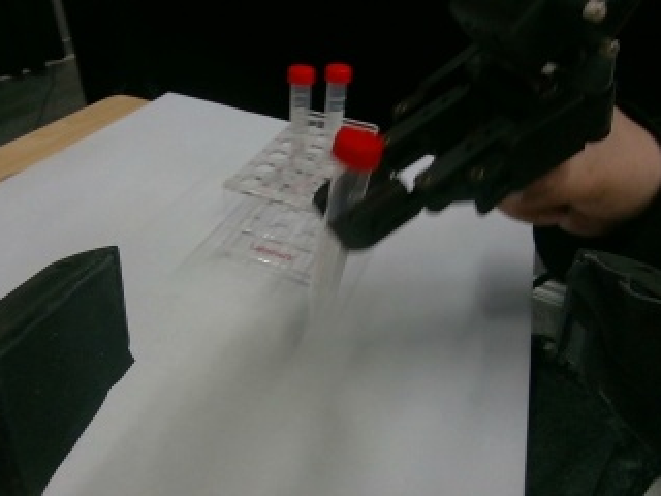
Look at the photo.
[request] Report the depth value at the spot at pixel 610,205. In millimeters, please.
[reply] Approximately 246 millimetres.
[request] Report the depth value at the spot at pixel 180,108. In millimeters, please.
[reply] Approximately 589 millimetres.
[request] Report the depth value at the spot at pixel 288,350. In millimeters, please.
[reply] Approximately 308 millimetres.
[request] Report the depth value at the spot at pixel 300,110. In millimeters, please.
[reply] Approximately 395 millimetres.
